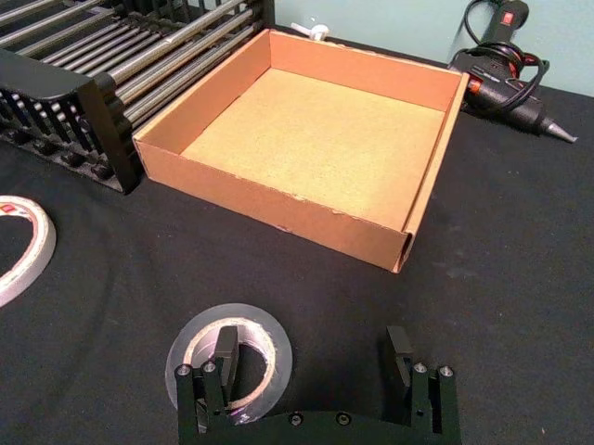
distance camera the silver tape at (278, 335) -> 19.3 cm, roughly.
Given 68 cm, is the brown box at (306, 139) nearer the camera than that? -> yes
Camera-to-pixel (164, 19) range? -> Around 42.6 cm.
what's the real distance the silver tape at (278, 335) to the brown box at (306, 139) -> It comes to 17.8 cm.
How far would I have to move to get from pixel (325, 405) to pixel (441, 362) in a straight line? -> Looks like 6.6 cm.
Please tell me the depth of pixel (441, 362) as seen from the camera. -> Around 19.4 cm.
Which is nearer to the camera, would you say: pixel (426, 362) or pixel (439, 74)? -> Going with pixel (426, 362).
